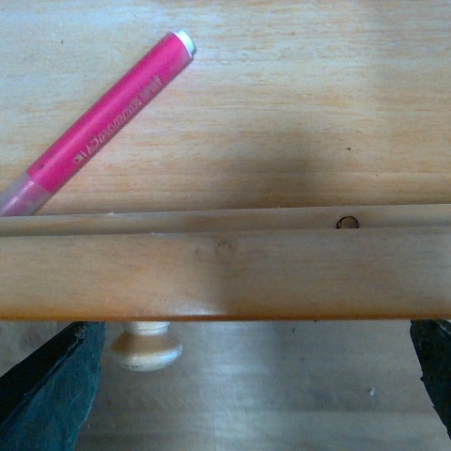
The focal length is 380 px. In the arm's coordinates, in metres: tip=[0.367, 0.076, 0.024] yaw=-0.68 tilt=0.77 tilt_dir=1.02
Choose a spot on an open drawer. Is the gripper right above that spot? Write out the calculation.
Open drawer: at (219, 272)
Spot straight below the gripper: (248, 314)
Offset right in the image ≈ -0.004 m
Offset up in the image ≈ 0.007 m
Image right, in the arm's axes = (cos(yaw), sin(yaw)) = (cos(-0.68), sin(-0.68)) = (0.778, -0.629)
Image up, in the arm's axes = (-sin(yaw), cos(yaw)) = (0.629, 0.778)
Move = offset right × image right + offset up × image up = -0.004 × (0.778, -0.629) + 0.007 × (0.629, 0.778) = (0.001, 0.008) m
Target = tip + move = (0.367, 0.076) + (0.001, 0.008) = (0.368, 0.084) m
Length of the move = √(0.001² + 0.008²) = 0.008 m
Lined up (within 0.02 m)? 0.008 < 0.02, so yes
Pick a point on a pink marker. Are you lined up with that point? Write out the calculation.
Pink marker: at (97, 121)
Spot straight below the gripper: (248, 314)
Offset right in the image ≈ -0.061 m
Offset up in the image ≈ 0.074 m
Image right, in the arm's axes = (cos(yaw), sin(yaw)) = (cos(-0.68), sin(-0.68)) = (0.778, -0.629)
Image up, in the arm's axes = (-sin(yaw), cos(yaw)) = (0.629, 0.778)
Move = offset right × image right + offset up × image up = -0.061 × (0.778, -0.629) + 0.074 × (0.629, 0.778) = (-0.001, 0.096) m
Target = tip + move = (0.367, 0.076) + (-0.001, 0.096) = (0.366, 0.172) m
Length of the move = √((-0.001)² + 0.096²) = 0.096 m
Lined up (within 0.02 m)? 0.096 ≥ 0.02, so no
